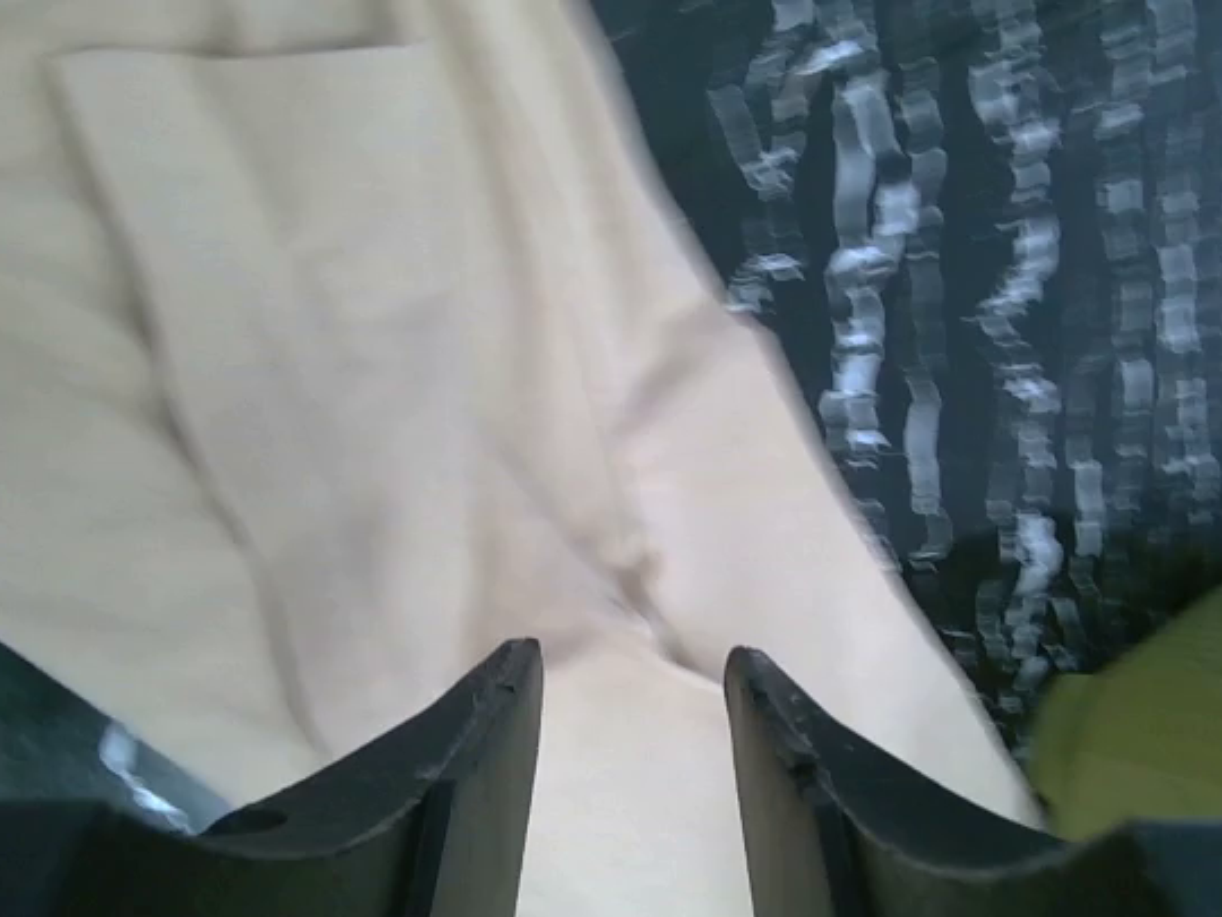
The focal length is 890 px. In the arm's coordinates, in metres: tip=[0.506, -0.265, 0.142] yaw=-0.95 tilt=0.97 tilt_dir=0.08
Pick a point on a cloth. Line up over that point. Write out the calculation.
Cloth: at (336, 372)
Going straight down, the gripper lands at: (370, 590)
Gap right in the picture: about -0.009 m
Gap up in the picture: about 0.059 m
Picture right, in the arm's axes = (cos(yaw), sin(yaw)) = (cos(-0.95), sin(-0.95)) = (0.582, -0.813)
Picture up, in the arm's axes = (-sin(yaw), cos(yaw)) = (0.813, 0.582)
Move = gap right * picture right + gap up * picture up = -0.009 * (0.582, -0.813) + 0.059 * (0.813, 0.582) = (0.043, 0.042) m
Target = tip + move = (0.506, -0.265) + (0.043, 0.042) = (0.549, -0.223) m
Length of the move = sqrt(0.043^2 + 0.042^2) = 0.060 m
Already lined up (within 0.02 m)? 0.060 >= 0.02, so no
